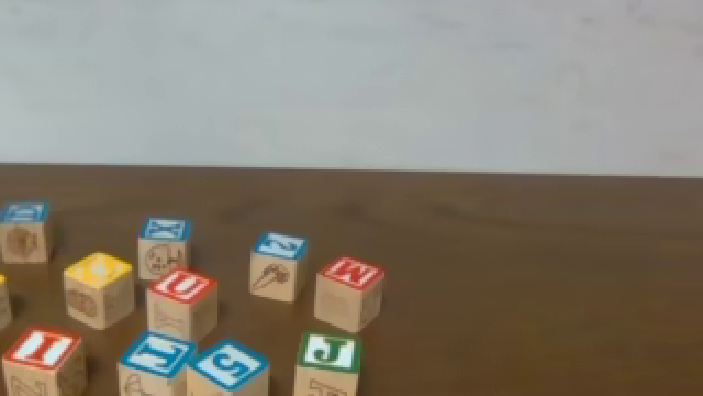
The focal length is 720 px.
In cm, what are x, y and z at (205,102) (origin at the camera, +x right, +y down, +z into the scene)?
(-12.3, -8.0, 59.4)

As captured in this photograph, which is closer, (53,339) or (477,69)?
(53,339)

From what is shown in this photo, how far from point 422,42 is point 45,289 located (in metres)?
0.355

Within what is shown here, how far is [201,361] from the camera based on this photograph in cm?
32.6

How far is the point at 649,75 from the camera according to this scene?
647mm

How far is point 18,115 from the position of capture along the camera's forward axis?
1.876ft

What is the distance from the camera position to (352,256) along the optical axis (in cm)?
49.5

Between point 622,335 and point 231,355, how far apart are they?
0.239m

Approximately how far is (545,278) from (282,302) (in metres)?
0.178

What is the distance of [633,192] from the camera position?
0.638 meters

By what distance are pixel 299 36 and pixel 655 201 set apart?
0.318 m

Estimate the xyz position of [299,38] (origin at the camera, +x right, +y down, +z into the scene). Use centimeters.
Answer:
(-4.4, -12.7, 58.6)

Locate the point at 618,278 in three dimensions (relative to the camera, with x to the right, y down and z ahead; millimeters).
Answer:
(173, 54, 502)

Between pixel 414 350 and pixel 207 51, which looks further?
pixel 207 51

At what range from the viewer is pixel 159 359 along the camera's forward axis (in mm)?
322

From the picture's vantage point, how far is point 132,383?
32.0 cm

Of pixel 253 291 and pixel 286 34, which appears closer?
pixel 253 291

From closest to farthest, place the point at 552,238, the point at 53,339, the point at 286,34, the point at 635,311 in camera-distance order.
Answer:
1. the point at 53,339
2. the point at 635,311
3. the point at 552,238
4. the point at 286,34

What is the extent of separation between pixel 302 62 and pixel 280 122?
0.053 m

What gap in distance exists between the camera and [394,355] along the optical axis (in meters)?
0.398

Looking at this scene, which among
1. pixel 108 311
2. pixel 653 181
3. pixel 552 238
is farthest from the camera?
pixel 653 181

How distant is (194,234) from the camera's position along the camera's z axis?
500 millimetres

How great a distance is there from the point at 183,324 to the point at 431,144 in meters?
0.329
